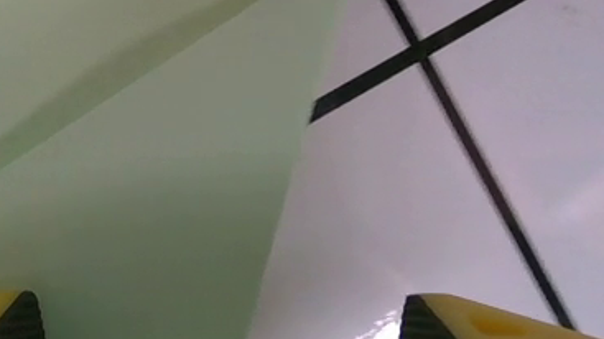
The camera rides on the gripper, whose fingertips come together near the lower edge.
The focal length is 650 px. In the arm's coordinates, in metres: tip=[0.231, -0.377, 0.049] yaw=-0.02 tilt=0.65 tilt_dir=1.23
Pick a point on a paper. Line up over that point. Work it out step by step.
Paper: at (18, 17)
Where the gripper would land: (222, 323)
Gap right in the picture: about -0.030 m
Gap up in the picture: about 0.044 m
Picture right, in the arm's axes = (cos(yaw), sin(yaw)) = (cos(-0.02), sin(-0.02)) = (1.000, -0.020)
Picture up, in the arm's axes = (-sin(yaw), cos(yaw)) = (0.020, 1.000)
Move = gap right * picture right + gap up * picture up = -0.030 * (1.000, -0.020) + 0.044 * (0.020, 1.000) = (-0.029, 0.045) m
New position = tip + move = (0.231, -0.377) + (-0.029, 0.045) = (0.202, -0.332) m
Distance to move = sqrt((-0.029)^2 + 0.045^2) = 0.054 m
Lined up to begin with (within 0.02 m)? 0.054 >= 0.02, so no
